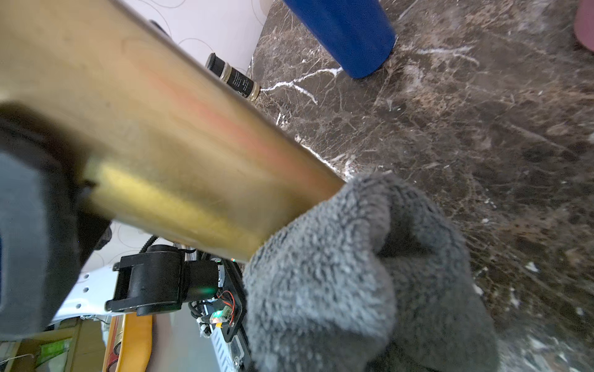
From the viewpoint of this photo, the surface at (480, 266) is 15 centimeters away.
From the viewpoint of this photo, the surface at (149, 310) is 28 centimeters away.
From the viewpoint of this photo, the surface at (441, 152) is 18 centimeters away.
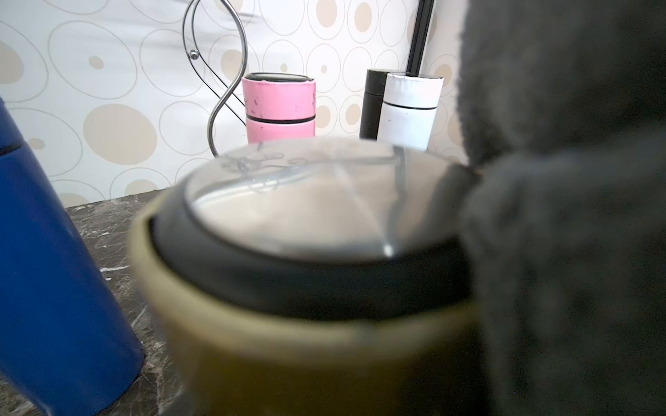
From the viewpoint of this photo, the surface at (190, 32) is 43 centimeters away.
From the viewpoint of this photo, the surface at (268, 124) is 19 centimeters away.
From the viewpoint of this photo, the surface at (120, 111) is 42 centimeters away.
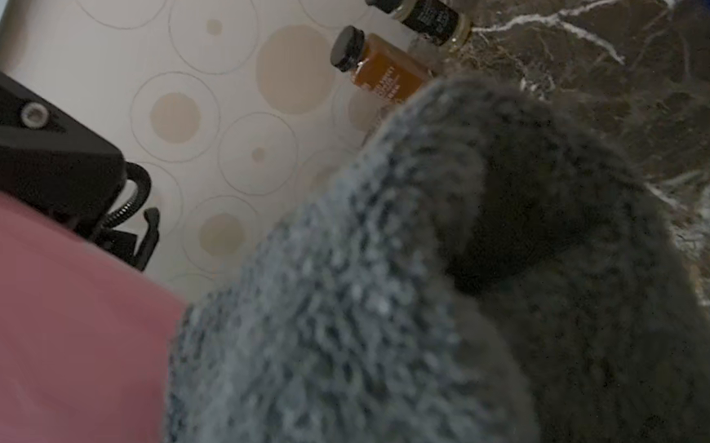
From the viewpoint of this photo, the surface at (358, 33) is 52 centimeters away.
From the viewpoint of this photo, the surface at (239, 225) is 72 centimeters away.
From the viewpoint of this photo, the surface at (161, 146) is 64 centimeters away.
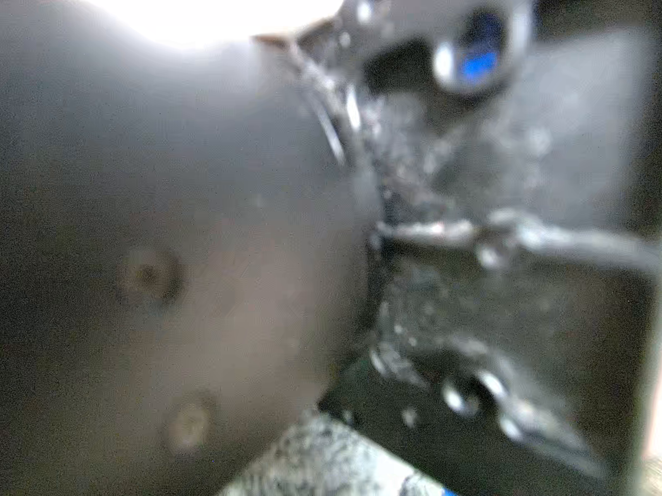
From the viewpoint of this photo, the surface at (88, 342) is 3 centimeters away.
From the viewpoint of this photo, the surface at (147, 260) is 3 centimeters away.
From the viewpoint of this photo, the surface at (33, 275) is 3 centimeters away.
